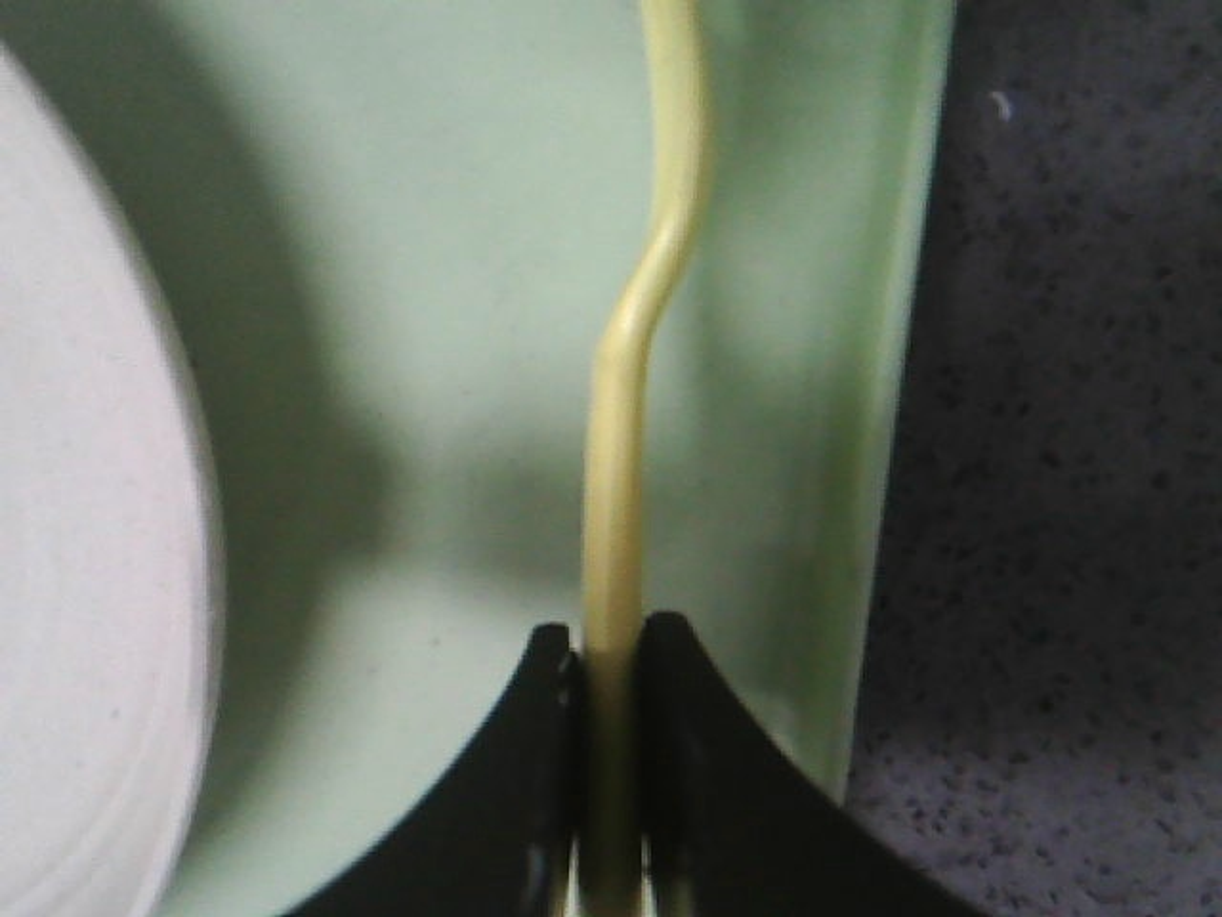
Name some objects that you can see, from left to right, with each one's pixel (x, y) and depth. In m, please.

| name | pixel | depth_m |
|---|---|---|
| white plate | [107, 598] | 0.144 |
| green cutting board | [390, 245] | 0.135 |

